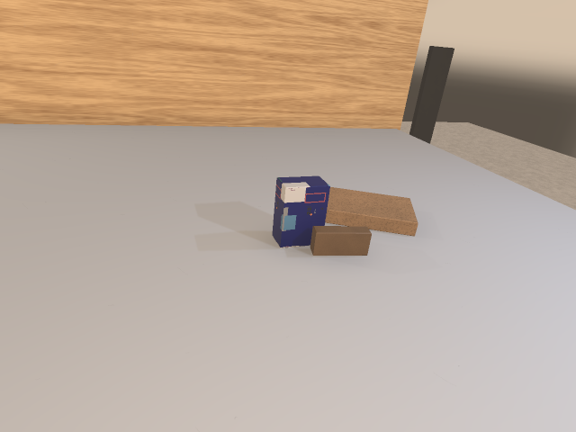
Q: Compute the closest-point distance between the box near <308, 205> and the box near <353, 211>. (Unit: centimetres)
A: 3.1cm.
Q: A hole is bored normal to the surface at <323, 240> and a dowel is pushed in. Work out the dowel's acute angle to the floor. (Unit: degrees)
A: 0°.
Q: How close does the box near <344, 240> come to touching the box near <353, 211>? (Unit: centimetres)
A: 4.8cm.
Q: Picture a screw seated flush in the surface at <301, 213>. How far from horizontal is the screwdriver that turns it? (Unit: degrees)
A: 0°.
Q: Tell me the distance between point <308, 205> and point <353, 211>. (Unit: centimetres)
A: 9.3cm.
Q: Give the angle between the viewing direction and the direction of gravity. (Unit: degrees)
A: 64°.
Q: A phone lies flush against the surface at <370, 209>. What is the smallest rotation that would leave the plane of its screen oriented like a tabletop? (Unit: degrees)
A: 0°.
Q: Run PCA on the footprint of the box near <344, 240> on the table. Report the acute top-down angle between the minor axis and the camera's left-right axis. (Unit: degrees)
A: 79°.
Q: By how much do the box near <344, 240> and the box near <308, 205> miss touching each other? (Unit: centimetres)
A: 0.5cm.
